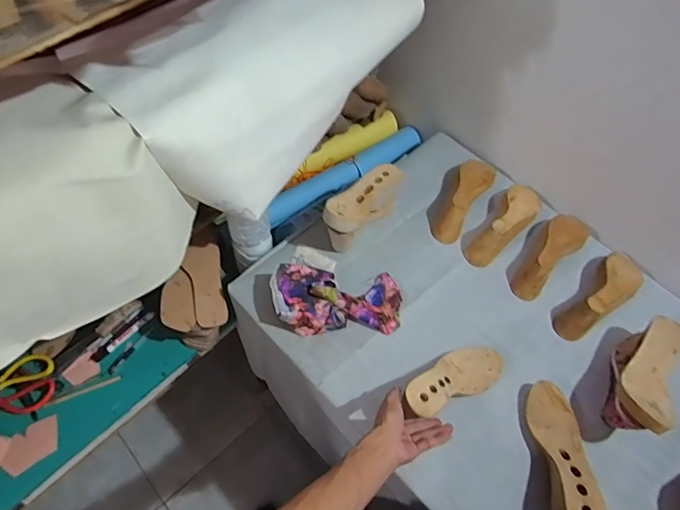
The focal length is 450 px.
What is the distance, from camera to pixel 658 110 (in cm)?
79.6

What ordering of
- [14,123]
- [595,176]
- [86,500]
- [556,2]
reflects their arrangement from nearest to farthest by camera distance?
[14,123]
[556,2]
[595,176]
[86,500]

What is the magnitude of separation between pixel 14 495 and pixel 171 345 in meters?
0.382

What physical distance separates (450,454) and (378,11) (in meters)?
0.835

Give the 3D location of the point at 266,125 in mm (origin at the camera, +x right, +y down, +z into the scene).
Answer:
(-123, -215, 742)

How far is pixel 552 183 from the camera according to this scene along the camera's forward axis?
112.4 cm

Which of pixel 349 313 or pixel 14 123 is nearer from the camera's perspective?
pixel 14 123

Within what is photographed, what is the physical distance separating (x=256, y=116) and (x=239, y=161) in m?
0.078

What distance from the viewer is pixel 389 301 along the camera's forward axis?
92.3cm

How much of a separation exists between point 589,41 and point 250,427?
1.460m

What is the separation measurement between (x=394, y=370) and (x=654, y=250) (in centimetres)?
64.8

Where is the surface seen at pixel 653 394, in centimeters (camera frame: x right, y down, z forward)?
(52.6, 23.5, 77.5)

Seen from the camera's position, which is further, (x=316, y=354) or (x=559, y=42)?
(x=559, y=42)

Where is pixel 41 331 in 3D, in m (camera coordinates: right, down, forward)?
(-0.421, 0.108, 0.619)

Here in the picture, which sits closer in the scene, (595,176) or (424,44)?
(595,176)

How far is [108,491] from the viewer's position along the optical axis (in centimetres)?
137.8

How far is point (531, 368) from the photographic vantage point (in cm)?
89.2

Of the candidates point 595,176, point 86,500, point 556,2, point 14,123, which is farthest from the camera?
point 86,500

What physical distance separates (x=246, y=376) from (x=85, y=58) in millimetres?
1199

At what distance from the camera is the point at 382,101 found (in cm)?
118.0

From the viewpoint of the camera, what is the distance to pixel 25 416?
87.8cm

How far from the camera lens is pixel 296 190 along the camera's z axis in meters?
1.240

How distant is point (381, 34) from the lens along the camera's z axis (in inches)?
35.48
